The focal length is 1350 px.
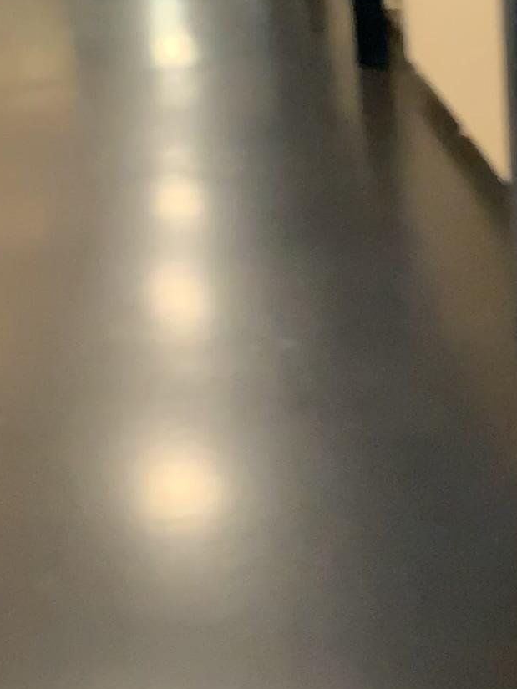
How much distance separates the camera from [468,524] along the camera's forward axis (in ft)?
8.17

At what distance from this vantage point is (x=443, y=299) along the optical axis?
3.47 m

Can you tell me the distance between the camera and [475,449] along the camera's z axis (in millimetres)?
2743

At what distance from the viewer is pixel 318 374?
3170 millimetres

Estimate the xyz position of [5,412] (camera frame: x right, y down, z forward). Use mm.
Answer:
(-607, 164, 3218)

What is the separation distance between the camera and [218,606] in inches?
92.8

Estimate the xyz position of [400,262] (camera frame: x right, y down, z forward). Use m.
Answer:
(0.39, -0.23, 3.76)

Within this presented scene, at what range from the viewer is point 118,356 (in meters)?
3.44

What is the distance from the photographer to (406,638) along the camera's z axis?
221 centimetres

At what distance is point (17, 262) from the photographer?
4.23 m

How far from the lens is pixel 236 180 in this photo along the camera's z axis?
4.67 metres
